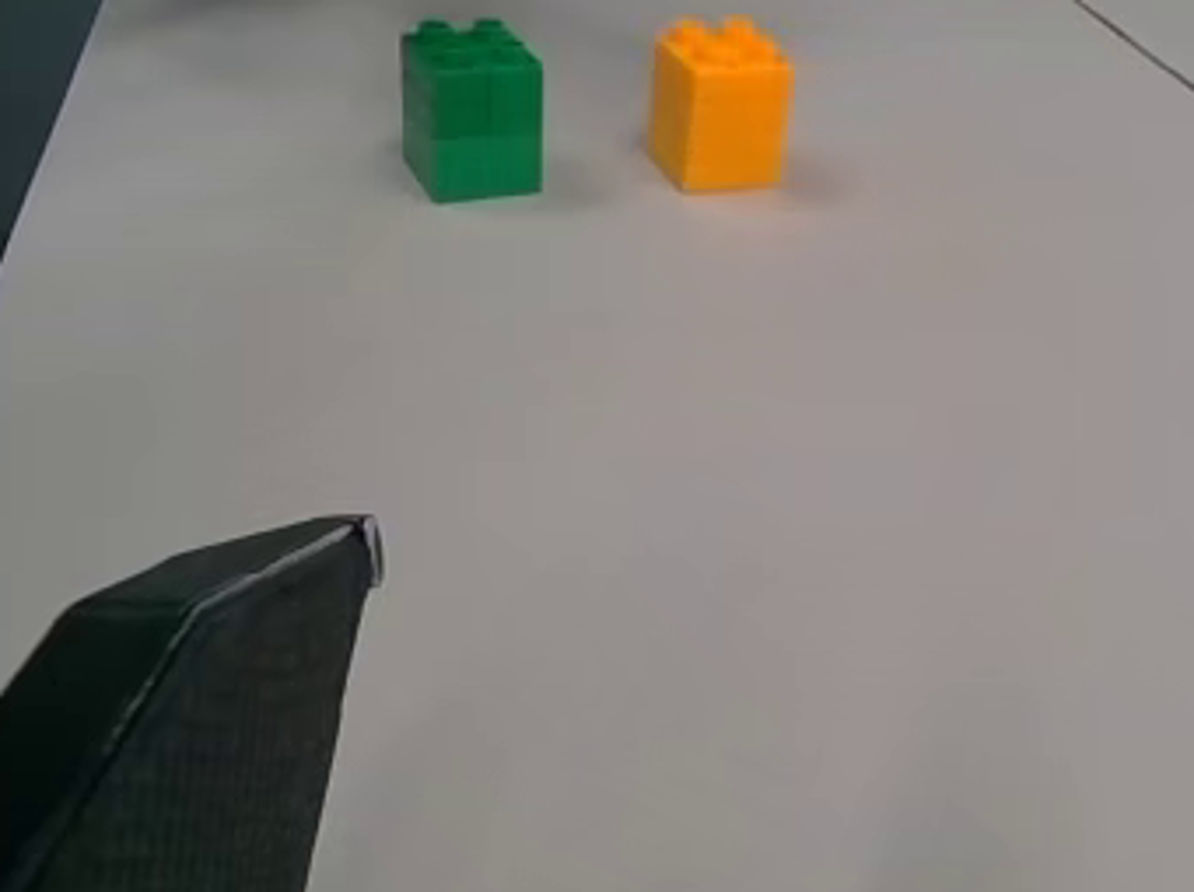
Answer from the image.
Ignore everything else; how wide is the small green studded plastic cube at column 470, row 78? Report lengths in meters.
0.037 meters

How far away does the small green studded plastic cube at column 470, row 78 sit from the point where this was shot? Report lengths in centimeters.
35.3 centimeters

